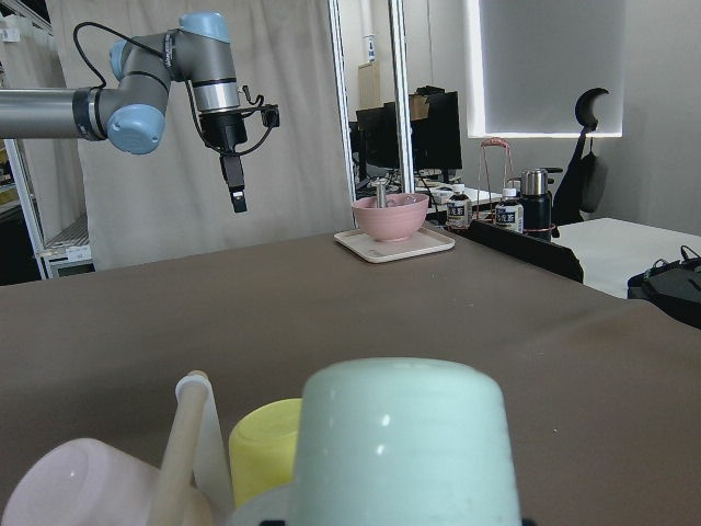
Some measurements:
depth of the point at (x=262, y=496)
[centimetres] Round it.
22

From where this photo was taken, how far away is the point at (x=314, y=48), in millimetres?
1908

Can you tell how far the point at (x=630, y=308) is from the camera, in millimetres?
731

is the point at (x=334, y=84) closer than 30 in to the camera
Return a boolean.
false

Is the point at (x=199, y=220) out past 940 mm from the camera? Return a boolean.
true

